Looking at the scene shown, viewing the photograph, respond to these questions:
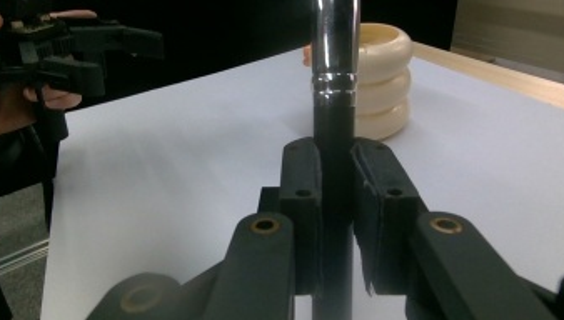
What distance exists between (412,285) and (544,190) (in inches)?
10.61

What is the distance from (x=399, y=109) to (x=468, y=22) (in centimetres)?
146.9

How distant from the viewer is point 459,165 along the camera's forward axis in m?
0.313

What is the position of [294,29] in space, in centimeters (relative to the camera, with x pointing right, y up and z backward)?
(3.6, 37.1, -101.0)

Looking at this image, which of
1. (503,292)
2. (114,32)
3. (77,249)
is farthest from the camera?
(114,32)

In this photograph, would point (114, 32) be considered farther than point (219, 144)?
No

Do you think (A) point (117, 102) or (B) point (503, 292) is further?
(A) point (117, 102)

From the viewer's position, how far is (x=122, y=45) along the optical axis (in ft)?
1.136

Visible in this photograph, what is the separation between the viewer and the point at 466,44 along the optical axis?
1.568 metres

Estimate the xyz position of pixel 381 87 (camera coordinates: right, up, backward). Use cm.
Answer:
(9.2, 6.7, -32.8)

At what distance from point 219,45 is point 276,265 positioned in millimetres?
942

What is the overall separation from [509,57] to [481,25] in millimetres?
182

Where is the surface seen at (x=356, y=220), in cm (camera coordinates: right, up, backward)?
(1.8, -1.5, -8.8)

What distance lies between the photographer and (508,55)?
4.667 feet

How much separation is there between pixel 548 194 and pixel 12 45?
1.407 feet

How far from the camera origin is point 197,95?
1.749 ft

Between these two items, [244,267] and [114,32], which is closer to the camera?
[244,267]

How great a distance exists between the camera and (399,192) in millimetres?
71

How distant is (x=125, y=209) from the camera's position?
338 mm

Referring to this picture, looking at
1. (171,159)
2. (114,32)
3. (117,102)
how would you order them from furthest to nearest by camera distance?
(117,102) → (171,159) → (114,32)

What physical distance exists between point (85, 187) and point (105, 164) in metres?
0.041

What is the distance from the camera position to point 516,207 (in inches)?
10.39

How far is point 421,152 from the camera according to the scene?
337mm
